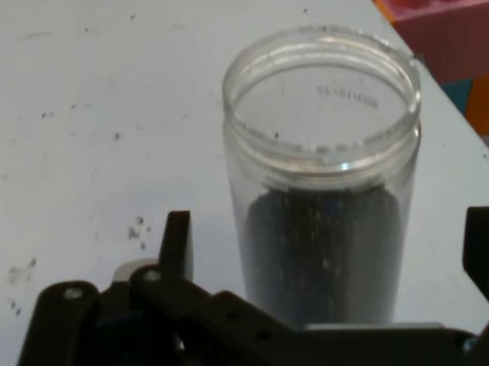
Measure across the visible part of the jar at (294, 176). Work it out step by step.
Real size ≈ 5.9 cm
Edge pixels: (228, 178), (412, 174)
Size in pixels = √((412 - 228)² + (178 - 174)²) = 184 px
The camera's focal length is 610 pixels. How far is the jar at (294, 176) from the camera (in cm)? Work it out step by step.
Distance = focal length · real size / size in pixels = 610 · 5.9 / 184 = 19.6 cm
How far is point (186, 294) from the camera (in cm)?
13.0
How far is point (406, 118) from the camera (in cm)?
17.5
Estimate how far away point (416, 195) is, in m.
0.383
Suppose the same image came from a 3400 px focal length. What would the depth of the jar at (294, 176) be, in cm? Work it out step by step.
Distance = focal length · real size / size in pixels = 3400 · 5.9 / 184 = 109.0 cm
